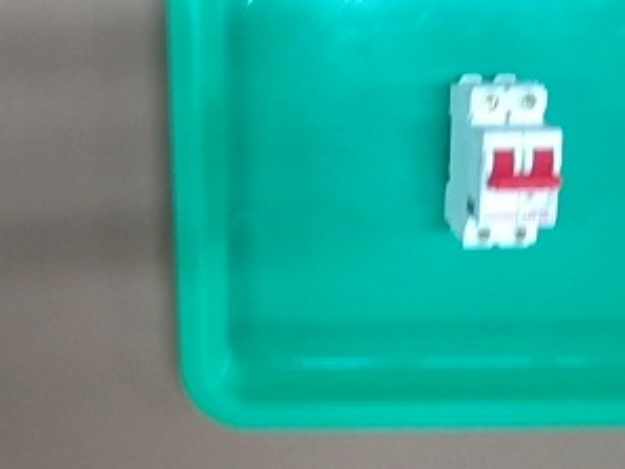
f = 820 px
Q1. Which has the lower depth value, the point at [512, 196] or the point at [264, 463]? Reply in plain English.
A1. The point at [512, 196] is the nearer one.

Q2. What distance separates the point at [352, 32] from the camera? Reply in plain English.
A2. It's roughly 16.2 inches from the lens.

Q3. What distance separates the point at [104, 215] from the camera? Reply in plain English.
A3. About 16.9 inches.

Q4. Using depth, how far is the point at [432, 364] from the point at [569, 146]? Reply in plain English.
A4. Approximately 5.5 inches.

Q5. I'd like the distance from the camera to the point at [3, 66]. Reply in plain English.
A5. The depth is 15.8 inches.

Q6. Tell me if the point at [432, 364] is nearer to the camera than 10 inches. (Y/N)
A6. N.

